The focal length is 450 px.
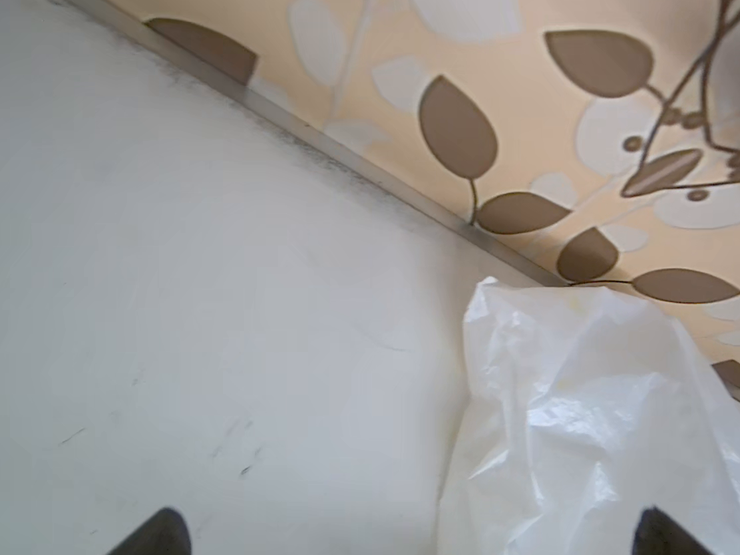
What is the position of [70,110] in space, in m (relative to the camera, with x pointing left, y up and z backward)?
(0.226, 0.119, -0.367)

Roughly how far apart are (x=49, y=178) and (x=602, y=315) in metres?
0.444

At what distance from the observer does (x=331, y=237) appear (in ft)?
1.385

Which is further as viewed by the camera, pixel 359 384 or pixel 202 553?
pixel 359 384

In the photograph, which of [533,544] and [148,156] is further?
[148,156]

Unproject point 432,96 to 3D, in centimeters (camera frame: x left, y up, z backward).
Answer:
(-5.8, 15.1, -39.4)

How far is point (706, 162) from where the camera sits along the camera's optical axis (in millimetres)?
359

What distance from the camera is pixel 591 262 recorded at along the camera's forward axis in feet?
1.680

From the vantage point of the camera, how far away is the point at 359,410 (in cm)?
38.1

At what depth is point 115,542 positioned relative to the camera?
295 millimetres

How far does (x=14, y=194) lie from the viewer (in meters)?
0.334

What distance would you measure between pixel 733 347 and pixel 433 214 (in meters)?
0.460

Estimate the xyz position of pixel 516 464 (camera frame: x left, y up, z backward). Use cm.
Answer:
(-10.8, -12.8, -31.6)

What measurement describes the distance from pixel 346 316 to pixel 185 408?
5.60 inches

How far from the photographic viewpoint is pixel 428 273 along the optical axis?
0.453 meters

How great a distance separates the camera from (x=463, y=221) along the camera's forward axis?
20.16 inches

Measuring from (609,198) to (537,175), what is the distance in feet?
0.248

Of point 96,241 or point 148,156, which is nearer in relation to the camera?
point 96,241

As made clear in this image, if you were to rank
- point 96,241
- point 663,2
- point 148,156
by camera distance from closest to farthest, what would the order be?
point 663,2 → point 96,241 → point 148,156

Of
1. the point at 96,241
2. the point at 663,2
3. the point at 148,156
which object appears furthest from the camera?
the point at 148,156

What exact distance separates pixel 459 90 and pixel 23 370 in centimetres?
36.8

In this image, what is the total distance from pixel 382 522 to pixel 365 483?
0.105ft

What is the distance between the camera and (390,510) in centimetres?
36.5
